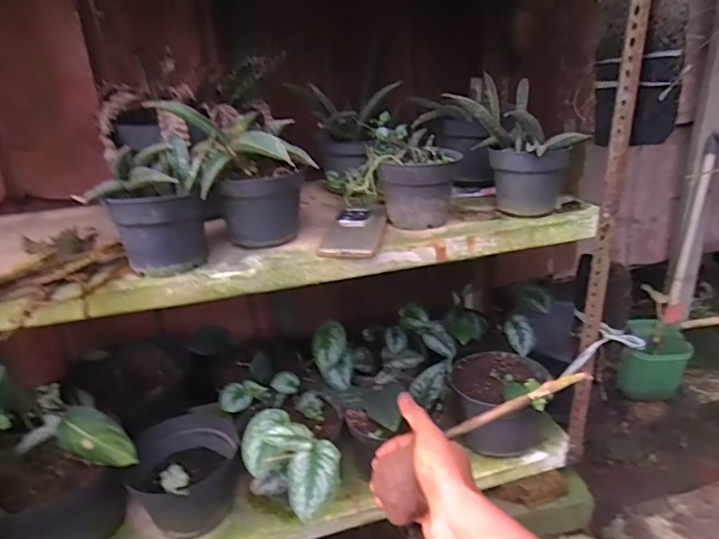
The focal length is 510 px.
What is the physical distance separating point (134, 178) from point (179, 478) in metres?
0.43

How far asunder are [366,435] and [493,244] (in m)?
0.38

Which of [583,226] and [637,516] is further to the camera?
[637,516]

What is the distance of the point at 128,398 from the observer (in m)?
1.03

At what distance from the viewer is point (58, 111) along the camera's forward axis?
36.13 inches

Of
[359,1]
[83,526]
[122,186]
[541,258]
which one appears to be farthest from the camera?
[541,258]

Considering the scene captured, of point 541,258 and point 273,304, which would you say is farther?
point 541,258

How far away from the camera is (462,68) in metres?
1.01

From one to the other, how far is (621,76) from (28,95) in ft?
3.12

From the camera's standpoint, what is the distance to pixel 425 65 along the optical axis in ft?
3.36

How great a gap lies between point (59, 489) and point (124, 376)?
0.859 ft

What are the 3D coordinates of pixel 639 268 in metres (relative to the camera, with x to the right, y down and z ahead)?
(0.804, -0.003, 1.444)

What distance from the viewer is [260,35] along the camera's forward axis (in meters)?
0.99

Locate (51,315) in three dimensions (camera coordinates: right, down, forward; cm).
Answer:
(-32.7, 4.9, 55.4)

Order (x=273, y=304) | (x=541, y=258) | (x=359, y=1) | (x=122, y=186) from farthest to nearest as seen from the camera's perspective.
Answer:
(x=541, y=258) → (x=273, y=304) → (x=359, y=1) → (x=122, y=186)

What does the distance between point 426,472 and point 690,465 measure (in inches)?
45.10

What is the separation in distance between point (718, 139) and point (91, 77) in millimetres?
1369

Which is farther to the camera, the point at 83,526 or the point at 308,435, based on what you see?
the point at 83,526

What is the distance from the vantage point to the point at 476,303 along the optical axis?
47.19 inches

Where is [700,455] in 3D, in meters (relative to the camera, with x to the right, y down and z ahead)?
(0.860, 0.471, 1.263)

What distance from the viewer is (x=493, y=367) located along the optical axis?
976 millimetres

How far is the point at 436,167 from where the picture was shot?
2.216ft

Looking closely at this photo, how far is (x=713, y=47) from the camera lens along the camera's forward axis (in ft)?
3.74
